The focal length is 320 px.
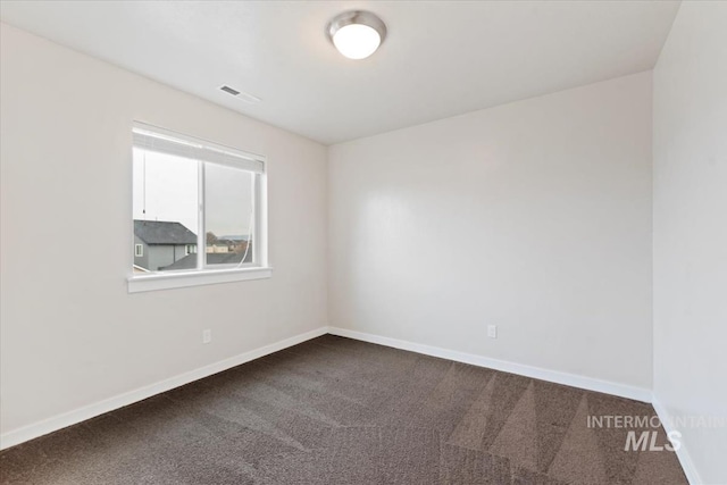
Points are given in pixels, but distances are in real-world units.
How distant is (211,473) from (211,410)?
27.3 inches

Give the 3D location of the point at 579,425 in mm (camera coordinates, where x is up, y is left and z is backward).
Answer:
(-1232, -1457, -2150)

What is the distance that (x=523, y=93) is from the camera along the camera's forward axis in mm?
2844

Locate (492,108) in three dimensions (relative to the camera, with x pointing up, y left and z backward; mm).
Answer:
(1318, -1268, -3141)

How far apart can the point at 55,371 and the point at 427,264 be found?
3154mm

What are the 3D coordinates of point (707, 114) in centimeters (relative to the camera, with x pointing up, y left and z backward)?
(60, -161, -150)

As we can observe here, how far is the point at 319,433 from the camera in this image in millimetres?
2088

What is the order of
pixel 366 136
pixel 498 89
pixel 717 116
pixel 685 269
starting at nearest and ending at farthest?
pixel 717 116, pixel 685 269, pixel 498 89, pixel 366 136

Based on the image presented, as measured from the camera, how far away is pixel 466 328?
3.29m

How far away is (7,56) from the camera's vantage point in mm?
1927

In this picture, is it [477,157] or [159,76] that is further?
[477,157]

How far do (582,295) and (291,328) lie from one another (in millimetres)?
2999

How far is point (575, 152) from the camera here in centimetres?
273

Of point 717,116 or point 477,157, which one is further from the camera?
point 477,157

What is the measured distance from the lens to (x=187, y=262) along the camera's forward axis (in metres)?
2.98

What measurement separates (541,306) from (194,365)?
3168 mm

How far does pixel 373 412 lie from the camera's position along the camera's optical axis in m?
2.34

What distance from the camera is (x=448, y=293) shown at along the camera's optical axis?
340 cm

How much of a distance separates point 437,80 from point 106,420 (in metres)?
3.51

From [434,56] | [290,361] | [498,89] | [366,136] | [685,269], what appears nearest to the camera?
[685,269]

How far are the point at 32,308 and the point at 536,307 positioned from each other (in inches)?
149

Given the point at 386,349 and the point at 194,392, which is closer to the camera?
the point at 194,392

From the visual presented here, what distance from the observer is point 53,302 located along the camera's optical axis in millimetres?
2090
